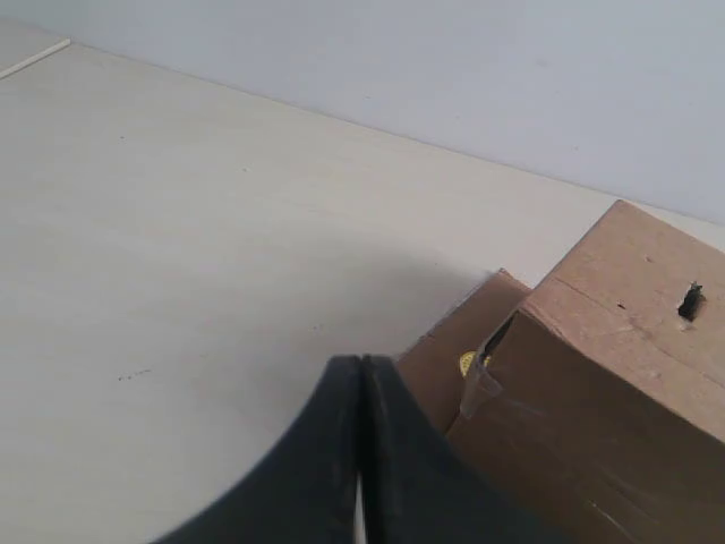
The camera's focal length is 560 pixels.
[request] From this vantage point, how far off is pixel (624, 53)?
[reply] 58.9 cm
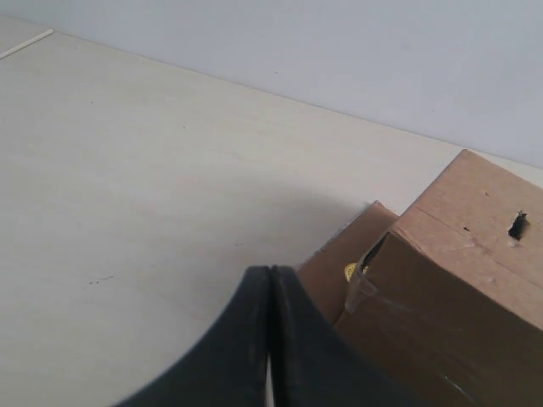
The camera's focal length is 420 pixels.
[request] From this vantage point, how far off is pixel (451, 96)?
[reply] 64.4 cm
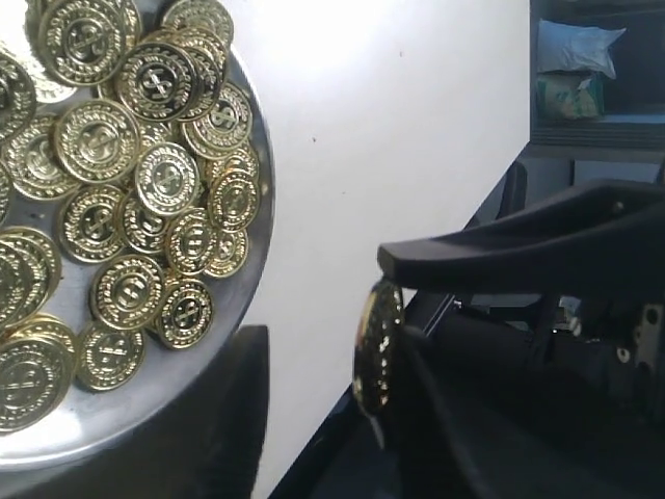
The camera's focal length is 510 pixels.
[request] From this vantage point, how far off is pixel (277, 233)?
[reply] 32.0 cm
